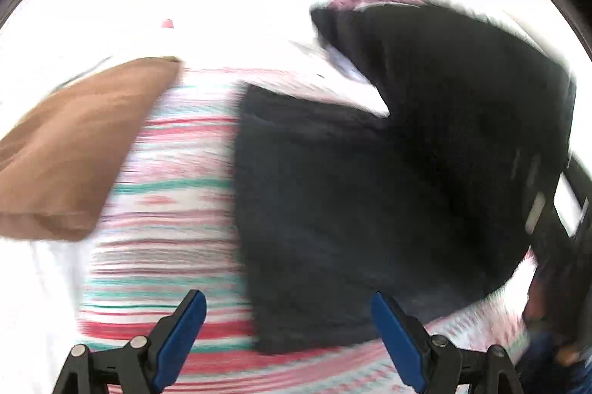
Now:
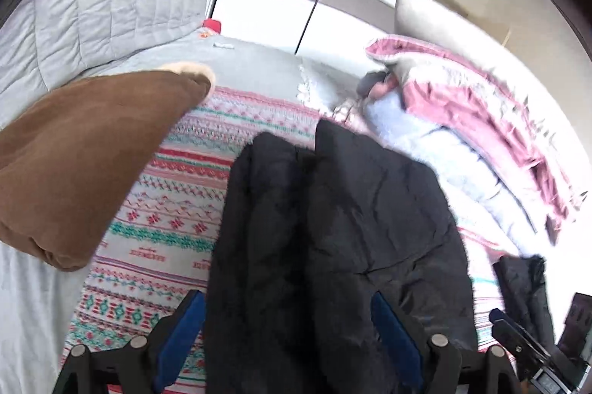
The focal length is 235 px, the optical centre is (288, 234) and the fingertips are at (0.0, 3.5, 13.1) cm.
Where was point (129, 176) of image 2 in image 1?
[123, 148]
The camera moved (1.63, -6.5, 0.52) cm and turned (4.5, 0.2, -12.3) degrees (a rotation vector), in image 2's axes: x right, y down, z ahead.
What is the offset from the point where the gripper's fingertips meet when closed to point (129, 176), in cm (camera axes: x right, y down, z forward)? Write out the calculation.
In image 1: (123, 148)
Lens distortion: too large to triangulate
Depth by eye ≈ 21.8 cm
Right of the camera ≈ -18.2 cm
Down from the camera ≈ -6.6 cm
From the fingertips = (right, down, depth) − fingertips = (-18.2, -6.6, 21.8) − (0.0, 3.5, 13.1) = (-18.2, -10.1, 8.7) cm
Between the fingers? no
